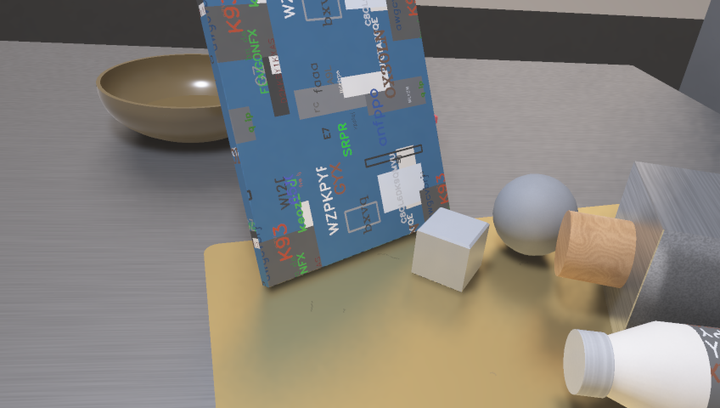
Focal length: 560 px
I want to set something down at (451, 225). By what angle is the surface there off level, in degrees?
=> 0 deg
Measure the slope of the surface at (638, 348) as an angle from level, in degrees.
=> 27 deg
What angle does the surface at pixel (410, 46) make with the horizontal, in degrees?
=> 66 deg
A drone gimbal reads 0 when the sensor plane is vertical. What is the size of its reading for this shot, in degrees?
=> 30 deg
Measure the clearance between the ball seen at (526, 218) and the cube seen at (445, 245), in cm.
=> 1.7 cm
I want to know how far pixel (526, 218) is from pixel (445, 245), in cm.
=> 5.9 cm
